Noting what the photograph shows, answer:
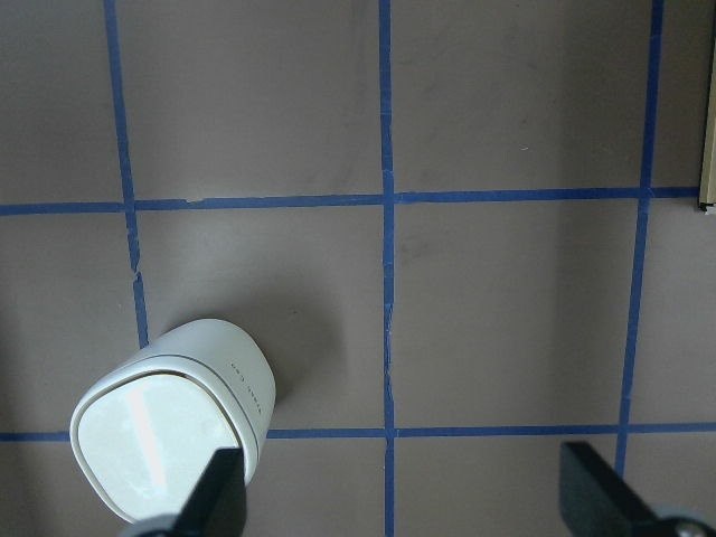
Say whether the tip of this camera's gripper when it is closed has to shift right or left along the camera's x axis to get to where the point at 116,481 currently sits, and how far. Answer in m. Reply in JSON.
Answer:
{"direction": "left", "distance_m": 0.200}

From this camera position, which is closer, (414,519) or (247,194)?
(247,194)

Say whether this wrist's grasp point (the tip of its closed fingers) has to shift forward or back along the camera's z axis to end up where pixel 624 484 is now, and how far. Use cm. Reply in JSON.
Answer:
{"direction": "back", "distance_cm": 4.0}

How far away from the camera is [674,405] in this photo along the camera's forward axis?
20.40 inches

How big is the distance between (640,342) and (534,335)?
0.343 feet

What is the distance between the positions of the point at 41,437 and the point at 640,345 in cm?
61.8

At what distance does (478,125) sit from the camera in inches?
18.35

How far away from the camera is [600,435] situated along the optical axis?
52.7 cm

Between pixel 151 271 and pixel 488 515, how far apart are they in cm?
42.8

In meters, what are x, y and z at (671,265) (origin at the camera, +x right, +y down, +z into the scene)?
(0.291, 0.001, 0.489)

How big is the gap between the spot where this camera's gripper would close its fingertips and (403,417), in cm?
38.0

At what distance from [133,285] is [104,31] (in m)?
0.23

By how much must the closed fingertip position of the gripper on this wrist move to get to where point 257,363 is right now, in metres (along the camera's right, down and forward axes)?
(-0.109, 0.030, 0.316)

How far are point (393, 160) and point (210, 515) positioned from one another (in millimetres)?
396

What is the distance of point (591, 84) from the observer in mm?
457

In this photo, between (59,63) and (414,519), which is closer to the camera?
(59,63)

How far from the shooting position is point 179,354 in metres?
0.40

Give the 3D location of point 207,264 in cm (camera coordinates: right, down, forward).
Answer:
(-15.1, 0.0, 49.8)

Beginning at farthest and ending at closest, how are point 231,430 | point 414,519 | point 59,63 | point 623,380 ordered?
point 414,519 > point 623,380 > point 59,63 > point 231,430

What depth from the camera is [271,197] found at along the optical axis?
0.48 m

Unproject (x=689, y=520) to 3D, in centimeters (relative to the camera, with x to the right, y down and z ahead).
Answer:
(6.4, 5.0, 10.1)

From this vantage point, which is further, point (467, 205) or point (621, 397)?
point (621, 397)

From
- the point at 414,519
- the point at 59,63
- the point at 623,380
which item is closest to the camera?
the point at 59,63

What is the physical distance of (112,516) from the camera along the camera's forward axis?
55.6 cm

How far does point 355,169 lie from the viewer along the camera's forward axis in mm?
476

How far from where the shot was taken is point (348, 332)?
50.9 centimetres

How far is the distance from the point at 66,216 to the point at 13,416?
0.23 meters
